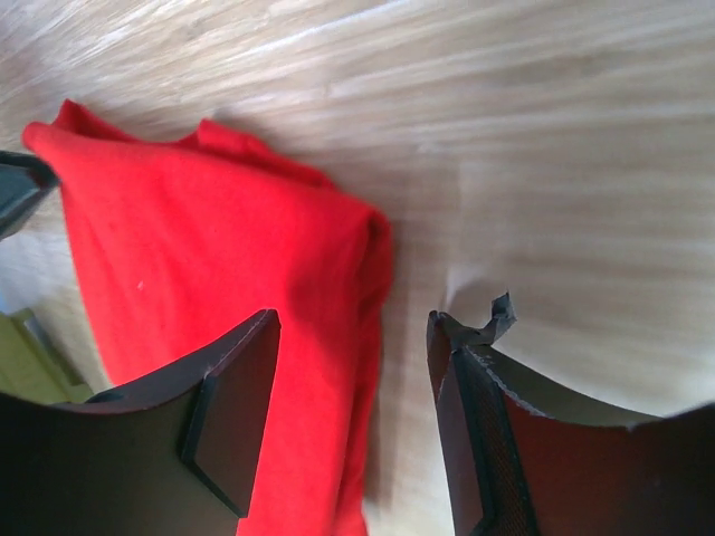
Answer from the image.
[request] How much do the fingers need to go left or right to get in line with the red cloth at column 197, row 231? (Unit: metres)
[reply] 0.064 metres left.
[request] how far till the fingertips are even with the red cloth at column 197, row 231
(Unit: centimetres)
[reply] 4.3 centimetres.
